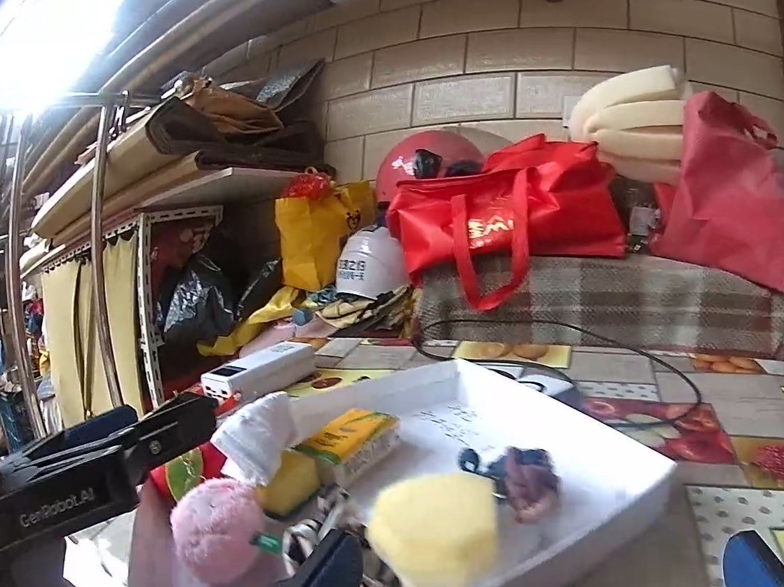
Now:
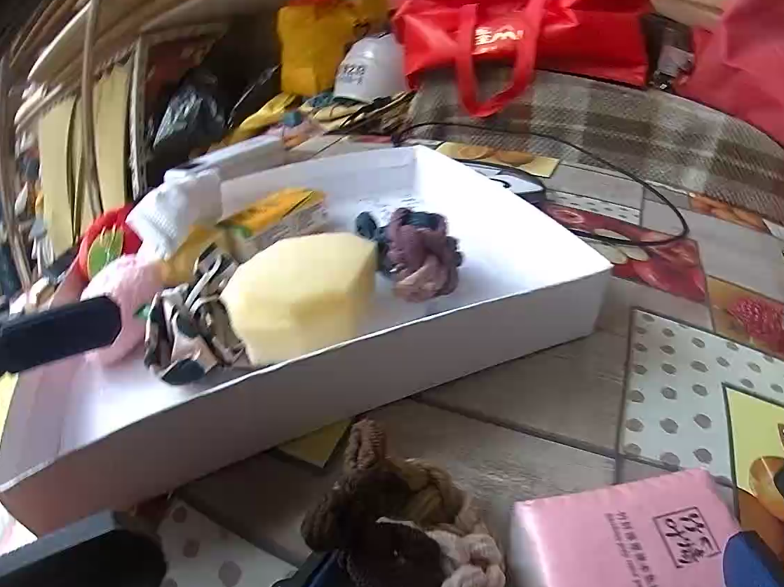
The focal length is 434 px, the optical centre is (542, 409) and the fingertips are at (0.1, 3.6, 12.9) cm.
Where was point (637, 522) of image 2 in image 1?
out of view
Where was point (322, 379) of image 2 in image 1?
out of view
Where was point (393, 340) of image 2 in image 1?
[545, 567]
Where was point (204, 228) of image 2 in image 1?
[288, 453]
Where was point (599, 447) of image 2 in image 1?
out of view
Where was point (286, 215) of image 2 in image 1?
[366, 441]
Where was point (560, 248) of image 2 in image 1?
[628, 456]
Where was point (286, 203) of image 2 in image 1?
[363, 429]
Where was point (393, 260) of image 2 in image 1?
[513, 493]
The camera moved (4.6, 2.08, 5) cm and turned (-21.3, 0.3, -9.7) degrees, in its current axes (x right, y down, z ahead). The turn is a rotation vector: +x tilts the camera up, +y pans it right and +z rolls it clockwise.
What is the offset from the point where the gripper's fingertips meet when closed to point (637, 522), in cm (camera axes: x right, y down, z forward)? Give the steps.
In image 1: out of view, so can't triangulate
Estimated depth ~ 11.9 cm
Right of the camera = (x - centre x) * depth / focal length = (637 - 542) * 11.9 / 434 = 2.6 cm
Down from the camera = (y - centre y) * depth / focal length = (522 - 409) * 11.9 / 434 = 3.1 cm
From the fingertips = (right, down, depth) - fingertips = (2.6, 3.1, 11.9) - (0.1, 3.6, 12.9) = (2.5, -0.5, -1.0) cm
If I closed now, would that point be between the fingertips? maybe
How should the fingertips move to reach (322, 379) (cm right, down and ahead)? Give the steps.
In image 1: out of view, so can't triangulate
Estimated depth ~ 13.6 cm
Right of the camera ~ -7.6 cm
Down from the camera ~ -1.0 cm
From the fingertips = (right, down, depth) - fingertips = (-7.6, -1.0, 13.6) - (0.1, 3.6, 12.9) = (-7.7, -4.6, 0.7) cm
If I closed now, would that point be between the fingertips? no
